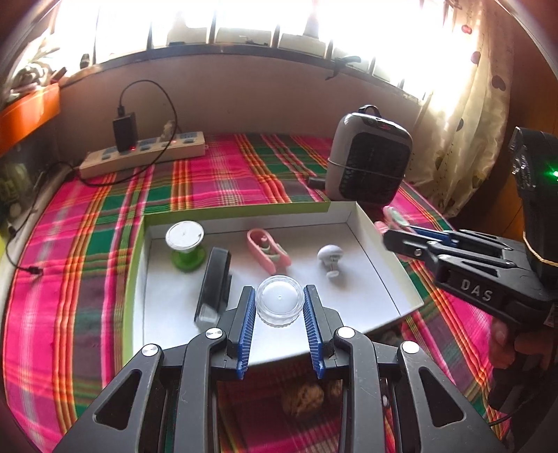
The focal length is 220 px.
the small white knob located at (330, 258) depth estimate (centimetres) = 20.2
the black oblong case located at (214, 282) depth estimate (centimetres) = 15.4
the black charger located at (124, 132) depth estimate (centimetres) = 27.2
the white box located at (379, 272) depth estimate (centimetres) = 21.5
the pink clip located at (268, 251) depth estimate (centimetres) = 20.3
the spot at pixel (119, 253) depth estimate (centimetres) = 18.2
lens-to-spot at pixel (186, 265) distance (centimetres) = 18.3
